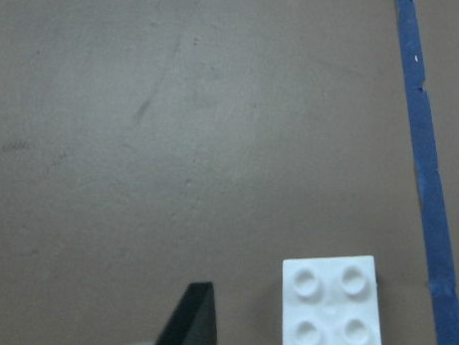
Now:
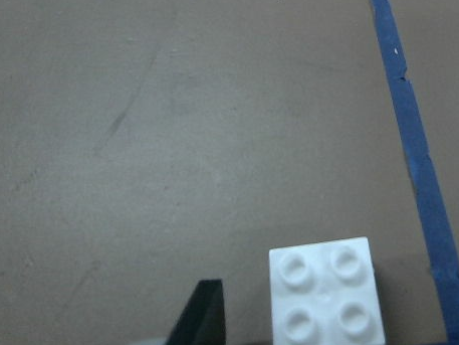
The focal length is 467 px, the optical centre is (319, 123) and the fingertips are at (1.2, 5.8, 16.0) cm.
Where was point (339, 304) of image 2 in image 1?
[344, 318]
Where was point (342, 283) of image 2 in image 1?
[348, 297]
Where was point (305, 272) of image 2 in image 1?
[315, 284]
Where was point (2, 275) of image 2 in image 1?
[35, 253]
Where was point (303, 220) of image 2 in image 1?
[314, 225]
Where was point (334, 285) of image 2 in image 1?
[340, 299]
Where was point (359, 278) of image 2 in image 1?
[363, 294]
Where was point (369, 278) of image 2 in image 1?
[372, 294]
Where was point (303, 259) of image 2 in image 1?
[314, 272]
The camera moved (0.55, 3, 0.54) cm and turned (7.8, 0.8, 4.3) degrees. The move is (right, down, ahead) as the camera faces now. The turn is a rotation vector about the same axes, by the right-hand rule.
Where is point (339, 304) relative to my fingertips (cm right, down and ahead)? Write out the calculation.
Match in image 1: (344, 318)
Lens distortion: small
With the camera's turn undone = (344, 318) rotated by (-7.8, -0.8, -4.3) degrees = (357, 395)
Parallax in y = 395 - 304 = 91 px
Pixels from centre = 395 - 123 = 272 px
Depth = (focal length * move down - pixels from centre * move ahead) / parallax = (467 * 3 - 272 * 0.54) / 91 = (1401 - 146.88) / 91 = 1254.12 / 91 = 13.8 cm
Right of the camera = (x - centre x) * depth / focal length = (339 - 319) * 13.8 / 467 = 0.6 cm
Down from the camera = (y - centre y) * depth / focal length = (304 - 123) * 13.8 / 467 = 5.3 cm
Offset = (right, down, depth) - fingertips = (0.6, 5.3, 13.8) - (1.2, 5.8, 16.0) = (-0.6, -0.5, -2.2) cm
Between the fingers? yes
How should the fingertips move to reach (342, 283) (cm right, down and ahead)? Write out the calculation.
Match in image 1: (348, 297)
Lens distortion: small
With the camera's turn undone = (348, 297) rotated by (-7.8, -0.8, -4.3) degrees = (359, 371)
Parallax in y = 371 - 283 = 88 px
Pixels from centre = 371 - 123 = 248 px
Depth = (focal length * move down - pixels from centre * move ahead) / parallax = (467 * 3 - 248 * 0.54) / 88 = (1401 - 133.92) / 88 = 1267.08 / 88 = 14.4 cm
Right of the camera = (x - centre x) * depth / focal length = (342 - 319) * 14.4 / 467 = 0.7 cm
Down from the camera = (y - centre y) * depth / focal length = (283 - 123) * 14.4 / 467 = 4.9 cm
Offset = (right, down, depth) - fingertips = (0.7, 4.9, 14.4) - (1.2, 5.8, 16.0) = (-0.5, -0.9, -1.6) cm
Between the fingers? maybe
